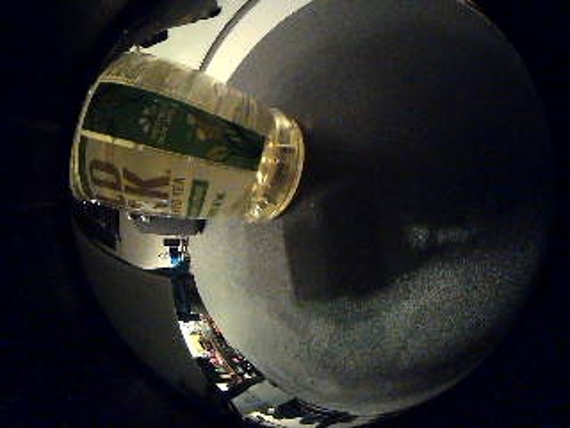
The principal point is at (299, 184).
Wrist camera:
- depth of point <280, 188>: 75 millimeters
- point <337, 107> depth (from camera): 76 millimeters
- lens-to-point <211, 211> distance: 62 millimeters
- camera range to point <382, 271>: 45 millimeters
- distance from camera to point <282, 68>: 142 millimeters
- point <380, 118> depth from viewpoint: 59 millimeters
